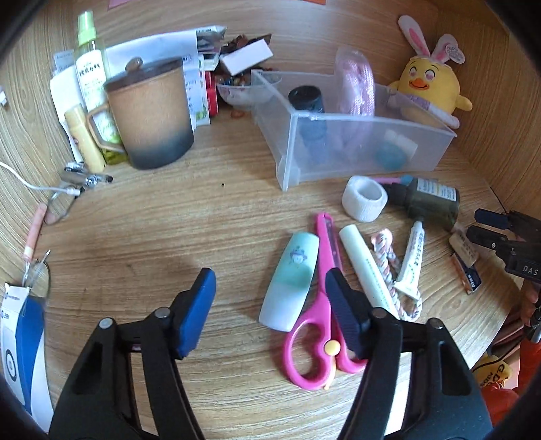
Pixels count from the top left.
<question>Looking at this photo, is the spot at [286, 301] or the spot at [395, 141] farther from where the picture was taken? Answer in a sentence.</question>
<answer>The more distant is the spot at [395, 141].</answer>
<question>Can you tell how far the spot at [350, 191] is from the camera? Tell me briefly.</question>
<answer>Roughly 0.167 m from the viewpoint.</answer>
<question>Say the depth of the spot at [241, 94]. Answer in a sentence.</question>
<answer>That's 0.261 m.</answer>
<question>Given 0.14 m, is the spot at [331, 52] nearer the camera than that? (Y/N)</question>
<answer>N</answer>
